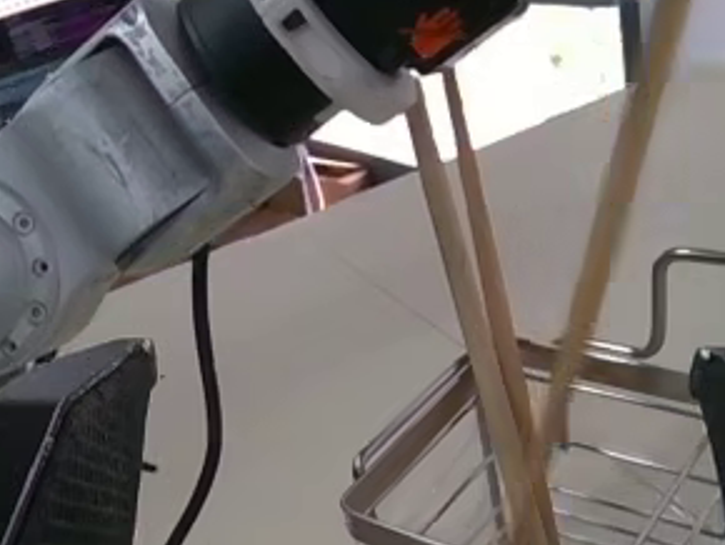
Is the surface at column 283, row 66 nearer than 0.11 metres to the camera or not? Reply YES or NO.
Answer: NO
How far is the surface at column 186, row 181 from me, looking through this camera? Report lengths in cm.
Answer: about 23.6 centimetres
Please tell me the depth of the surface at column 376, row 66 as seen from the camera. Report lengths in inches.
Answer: about 8.7 inches
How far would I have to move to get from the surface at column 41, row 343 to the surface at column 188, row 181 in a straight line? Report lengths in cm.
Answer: about 5.7 centimetres
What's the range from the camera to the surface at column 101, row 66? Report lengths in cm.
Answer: about 23.3 centimetres
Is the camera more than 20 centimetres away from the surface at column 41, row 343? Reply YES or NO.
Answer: YES
